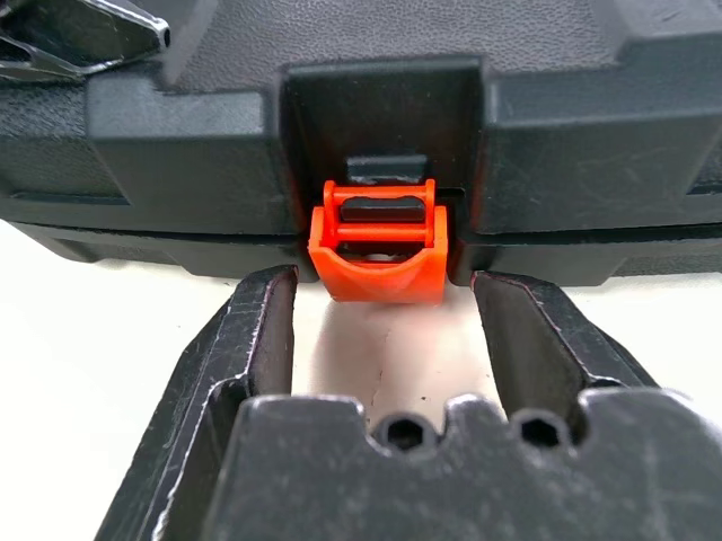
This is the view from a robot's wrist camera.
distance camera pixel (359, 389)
Seen from the camera, pixel (359, 389) lies at a depth of 4.3 inches.
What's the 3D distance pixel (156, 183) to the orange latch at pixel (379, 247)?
Straight-line distance, pixel (156, 183) to the orange latch at pixel (379, 247): 1.8 inches.
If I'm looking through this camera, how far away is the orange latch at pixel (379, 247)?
The camera's distance to the orange latch at pixel (379, 247) comes out to 3.8 inches.
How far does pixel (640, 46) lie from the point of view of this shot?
Pixel (640, 46) appears at a camera distance of 2.7 inches.
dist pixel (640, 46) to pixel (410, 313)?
From pixel (640, 46) to pixel (410, 313) it is 2.9 inches.
